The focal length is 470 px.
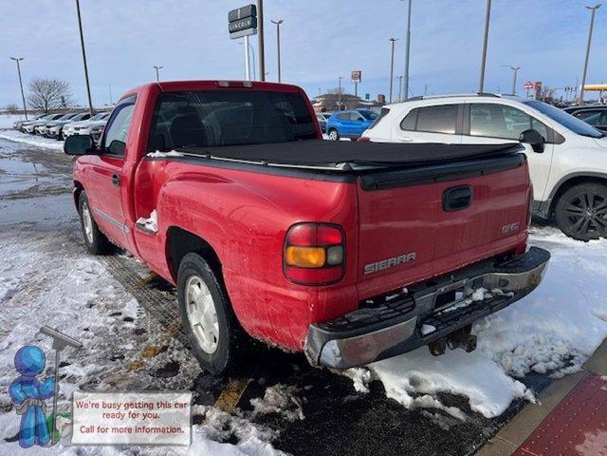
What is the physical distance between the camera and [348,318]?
222 cm

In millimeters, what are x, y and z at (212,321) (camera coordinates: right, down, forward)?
(-577, 595, 3000)

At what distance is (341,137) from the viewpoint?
79.3ft

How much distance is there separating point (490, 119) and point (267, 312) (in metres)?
5.56

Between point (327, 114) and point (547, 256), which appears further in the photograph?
point (327, 114)

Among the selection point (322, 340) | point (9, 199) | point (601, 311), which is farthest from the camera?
point (9, 199)

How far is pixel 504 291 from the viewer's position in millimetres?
2906

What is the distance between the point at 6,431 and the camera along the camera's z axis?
2.51 meters

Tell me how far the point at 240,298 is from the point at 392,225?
89 centimetres

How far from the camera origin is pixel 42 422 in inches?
98.6

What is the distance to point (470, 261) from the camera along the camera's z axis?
9.30 ft

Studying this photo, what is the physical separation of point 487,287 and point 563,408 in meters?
0.79

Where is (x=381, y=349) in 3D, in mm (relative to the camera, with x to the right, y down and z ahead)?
(372, 574, 2236)

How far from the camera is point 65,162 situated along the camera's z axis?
18.0 m

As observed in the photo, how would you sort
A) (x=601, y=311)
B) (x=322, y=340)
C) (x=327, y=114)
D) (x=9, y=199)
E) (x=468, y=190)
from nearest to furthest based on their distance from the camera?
(x=322, y=340), (x=468, y=190), (x=601, y=311), (x=9, y=199), (x=327, y=114)

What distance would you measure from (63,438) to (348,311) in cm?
163

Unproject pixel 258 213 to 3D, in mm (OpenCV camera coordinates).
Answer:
(-224, -73, 2338)

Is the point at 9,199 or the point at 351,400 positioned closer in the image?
the point at 351,400

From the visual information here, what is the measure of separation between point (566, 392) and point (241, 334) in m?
2.01

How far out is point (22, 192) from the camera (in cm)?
1123

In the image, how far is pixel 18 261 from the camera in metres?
5.60

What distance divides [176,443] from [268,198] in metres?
1.34
